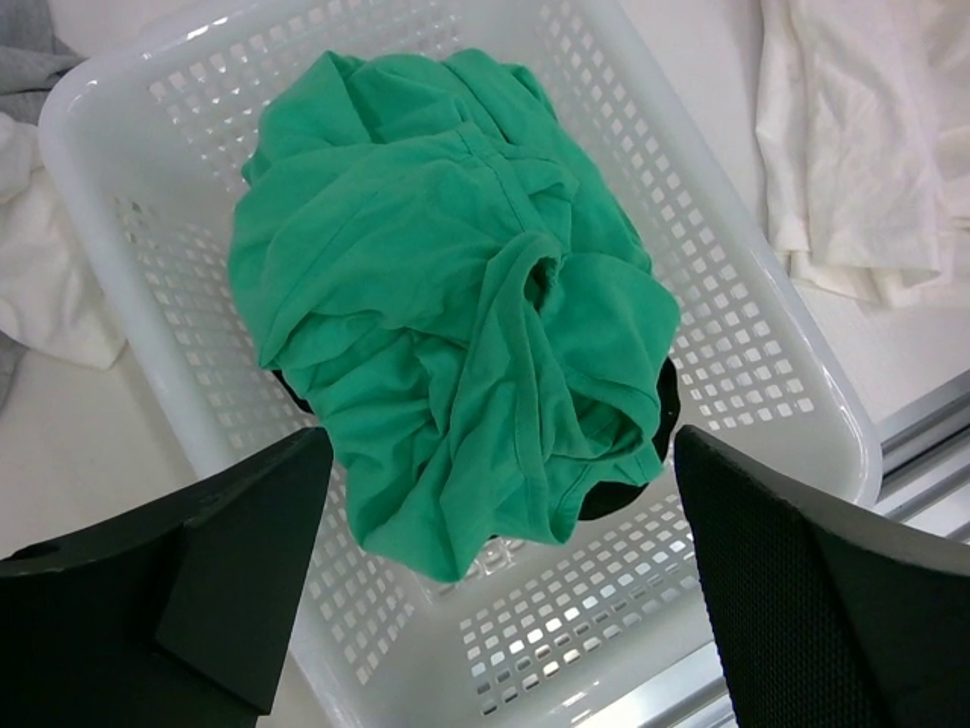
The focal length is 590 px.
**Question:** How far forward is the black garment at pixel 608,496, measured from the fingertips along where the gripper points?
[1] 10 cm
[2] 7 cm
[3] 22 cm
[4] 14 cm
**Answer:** [2] 7 cm

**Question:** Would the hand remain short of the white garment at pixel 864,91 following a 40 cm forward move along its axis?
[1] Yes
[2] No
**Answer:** [2] No

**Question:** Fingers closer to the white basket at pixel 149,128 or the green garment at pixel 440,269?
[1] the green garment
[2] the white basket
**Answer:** [1] the green garment

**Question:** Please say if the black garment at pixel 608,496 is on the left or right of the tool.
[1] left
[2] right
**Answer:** [2] right

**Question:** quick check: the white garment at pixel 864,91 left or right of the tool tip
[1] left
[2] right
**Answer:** [2] right

